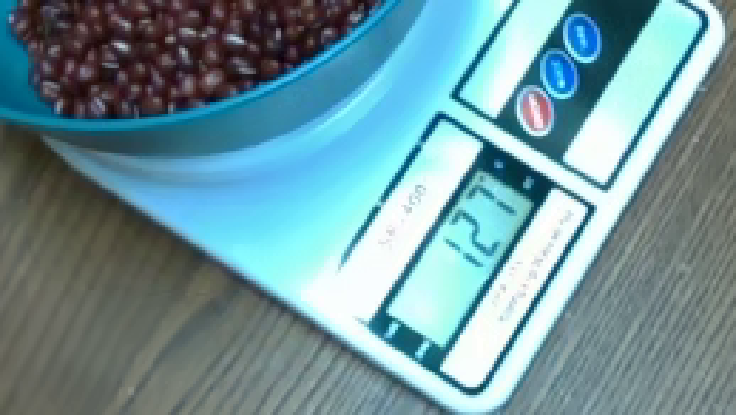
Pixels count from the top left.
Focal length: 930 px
quick q: the surface at (314, 376) under 16 cm from the cam?
A. Yes
B. No
=> B.
Tell me how far it is between the surface at (46, 163) and the surface at (211, 44).
A. 16.8 cm
B. 9.8 cm
=> B.
For this image, is the surface at (521, 396) less than 10 cm away from the camera?
A. No
B. Yes
=> A.
Find the difference in distance from the camera, the surface at (29, 135) versus the surface at (211, 44).
A. 6.9 cm
B. 3.5 cm
C. 1.8 cm
D. 13.5 cm
=> A.
